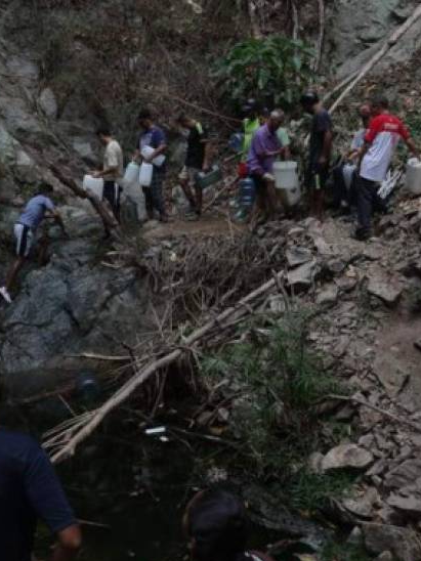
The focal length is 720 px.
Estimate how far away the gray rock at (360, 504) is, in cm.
521.9
